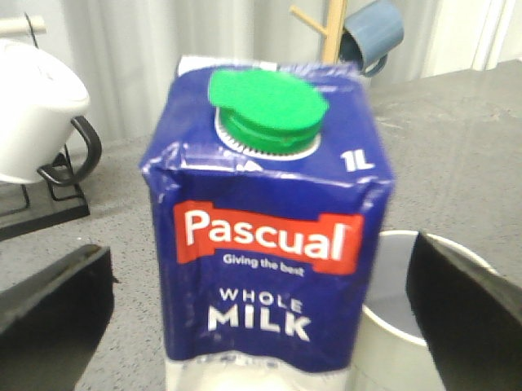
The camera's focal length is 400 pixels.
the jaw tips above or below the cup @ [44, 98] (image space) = below
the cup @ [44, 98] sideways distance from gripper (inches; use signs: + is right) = -6
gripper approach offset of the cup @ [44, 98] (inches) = 9
